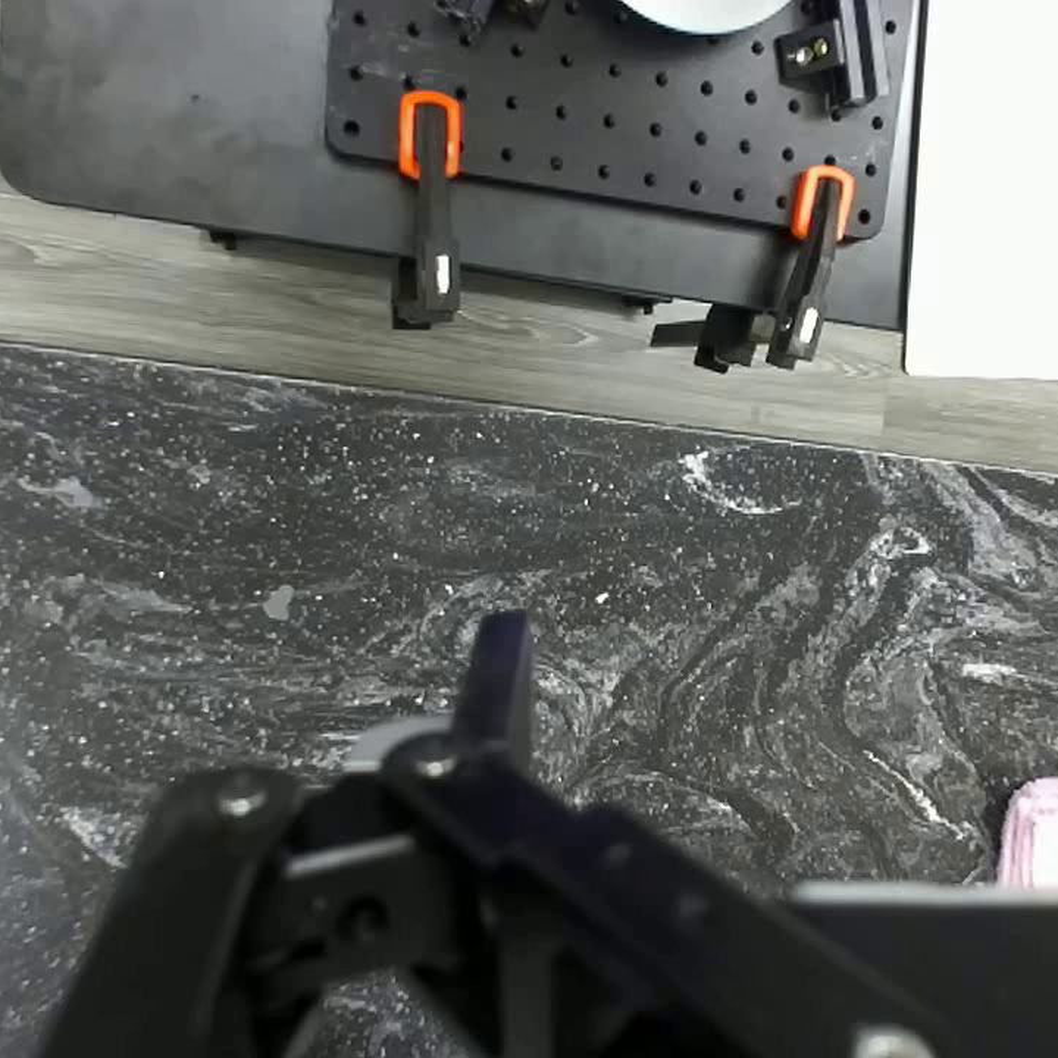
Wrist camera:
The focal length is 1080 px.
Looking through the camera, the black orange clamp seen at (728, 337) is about 63.5cm away.
